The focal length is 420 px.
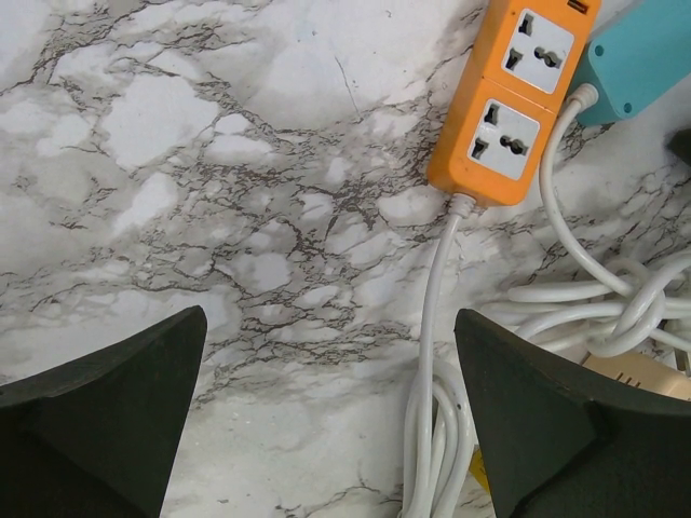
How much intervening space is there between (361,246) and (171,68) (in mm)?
137

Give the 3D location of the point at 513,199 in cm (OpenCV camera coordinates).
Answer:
(8.9, -3.5, 22.7)

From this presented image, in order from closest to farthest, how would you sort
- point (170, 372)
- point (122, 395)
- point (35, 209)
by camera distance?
point (122, 395), point (170, 372), point (35, 209)

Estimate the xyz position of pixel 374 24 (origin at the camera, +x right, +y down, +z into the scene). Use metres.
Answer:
(0.014, -0.133, 0.233)

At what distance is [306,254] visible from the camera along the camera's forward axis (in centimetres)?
24.1

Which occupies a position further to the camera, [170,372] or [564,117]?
[564,117]

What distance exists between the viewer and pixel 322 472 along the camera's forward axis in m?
0.260

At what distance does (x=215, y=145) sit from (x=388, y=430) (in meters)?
0.198

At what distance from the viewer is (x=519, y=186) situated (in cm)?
22.8

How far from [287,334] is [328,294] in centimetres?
3.3

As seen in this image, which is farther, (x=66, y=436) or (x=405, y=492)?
(x=405, y=492)

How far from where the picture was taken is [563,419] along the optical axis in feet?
0.248

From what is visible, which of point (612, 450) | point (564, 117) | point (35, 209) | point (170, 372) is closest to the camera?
point (612, 450)

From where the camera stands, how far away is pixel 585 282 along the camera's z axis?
0.860ft

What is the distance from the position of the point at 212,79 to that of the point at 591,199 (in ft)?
0.796

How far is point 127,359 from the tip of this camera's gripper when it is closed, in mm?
68

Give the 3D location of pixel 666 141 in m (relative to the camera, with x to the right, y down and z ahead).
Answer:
(0.214, -0.082, 0.281)

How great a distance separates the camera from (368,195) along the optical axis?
0.244 meters

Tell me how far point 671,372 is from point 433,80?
0.222 metres

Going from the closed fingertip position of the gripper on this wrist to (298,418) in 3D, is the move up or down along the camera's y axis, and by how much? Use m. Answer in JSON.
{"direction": "down", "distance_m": 0.073}

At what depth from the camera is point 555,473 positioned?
0.257 feet

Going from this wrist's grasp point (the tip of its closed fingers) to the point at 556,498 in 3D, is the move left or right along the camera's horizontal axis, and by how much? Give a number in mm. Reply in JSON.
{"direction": "right", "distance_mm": 46}

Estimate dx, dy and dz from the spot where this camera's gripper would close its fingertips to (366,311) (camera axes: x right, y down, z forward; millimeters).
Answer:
(17, 9, 104)

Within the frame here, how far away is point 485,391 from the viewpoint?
0.386 ft

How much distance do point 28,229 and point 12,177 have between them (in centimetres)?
2.6

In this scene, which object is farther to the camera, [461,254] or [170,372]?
[461,254]

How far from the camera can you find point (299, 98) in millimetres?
230
